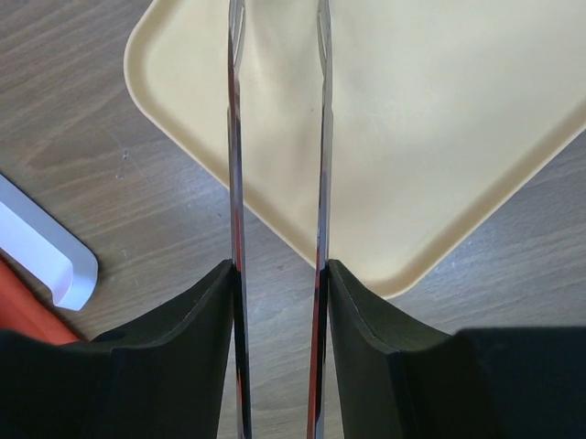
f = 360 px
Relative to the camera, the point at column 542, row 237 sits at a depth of 21.6 cm.
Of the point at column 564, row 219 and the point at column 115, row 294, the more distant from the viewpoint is the point at column 115, row 294.
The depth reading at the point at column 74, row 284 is 22.4 cm.
